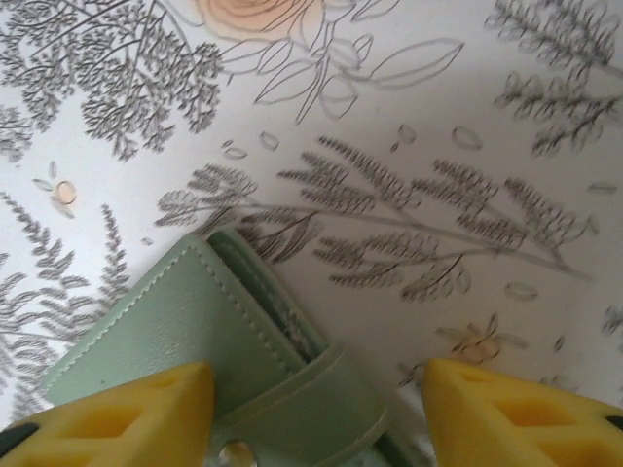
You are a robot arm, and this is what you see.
measured fingertip distance to the green card holder at <185, 336>: 36 millimetres
